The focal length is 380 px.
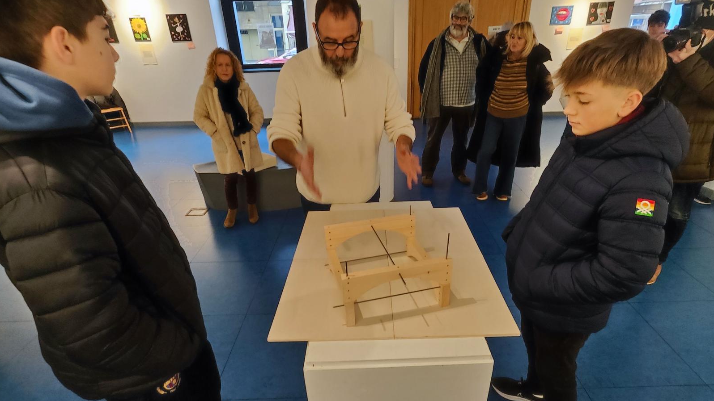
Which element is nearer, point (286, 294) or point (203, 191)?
point (286, 294)

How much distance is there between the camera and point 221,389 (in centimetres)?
186

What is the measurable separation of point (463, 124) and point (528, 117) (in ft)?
2.21

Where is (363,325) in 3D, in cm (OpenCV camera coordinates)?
(2, 36, 107)

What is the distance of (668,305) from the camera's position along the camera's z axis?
7.34 feet

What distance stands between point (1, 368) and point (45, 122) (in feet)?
7.03

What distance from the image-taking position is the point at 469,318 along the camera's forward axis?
3.48ft

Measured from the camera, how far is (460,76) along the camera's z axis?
370 centimetres

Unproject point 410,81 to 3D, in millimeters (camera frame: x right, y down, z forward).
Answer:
(926, -2020, 6511)

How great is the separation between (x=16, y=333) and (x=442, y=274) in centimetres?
265

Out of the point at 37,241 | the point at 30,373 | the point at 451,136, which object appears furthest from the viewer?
the point at 451,136

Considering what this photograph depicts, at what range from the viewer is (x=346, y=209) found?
66.9 inches

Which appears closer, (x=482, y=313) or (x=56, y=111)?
(x=56, y=111)

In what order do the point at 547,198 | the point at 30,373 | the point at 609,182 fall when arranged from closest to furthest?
the point at 609,182 < the point at 547,198 < the point at 30,373

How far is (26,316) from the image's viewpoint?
245cm

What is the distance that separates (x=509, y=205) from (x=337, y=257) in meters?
2.79

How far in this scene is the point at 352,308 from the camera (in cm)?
106

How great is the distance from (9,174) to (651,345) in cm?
272

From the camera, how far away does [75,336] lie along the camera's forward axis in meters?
0.80

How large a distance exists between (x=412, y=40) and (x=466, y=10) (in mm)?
2969

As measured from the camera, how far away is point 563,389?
1257mm

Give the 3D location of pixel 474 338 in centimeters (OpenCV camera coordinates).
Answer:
(35, 41, 109)

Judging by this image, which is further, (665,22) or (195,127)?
(195,127)
